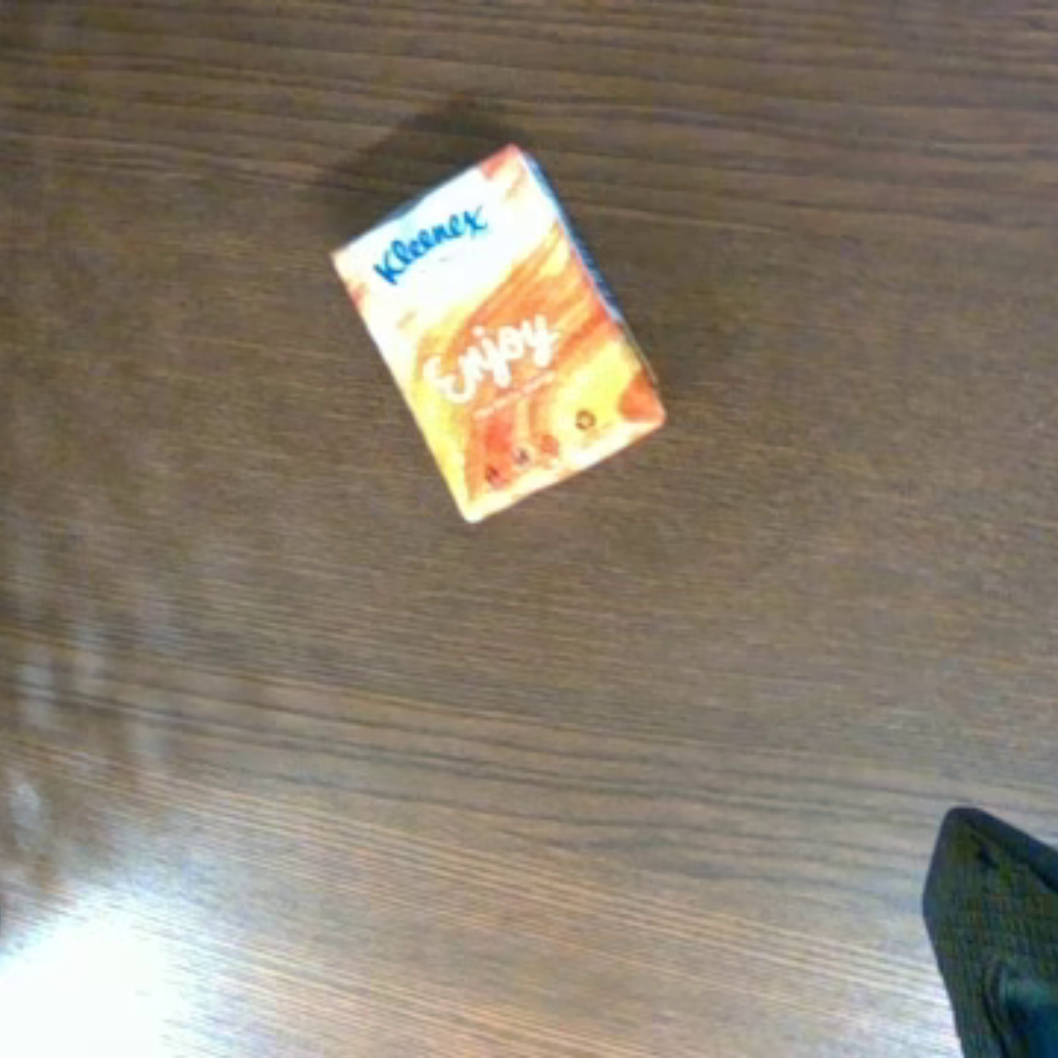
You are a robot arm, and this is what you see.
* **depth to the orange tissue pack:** 8.8 inches
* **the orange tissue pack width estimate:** 2.1 inches
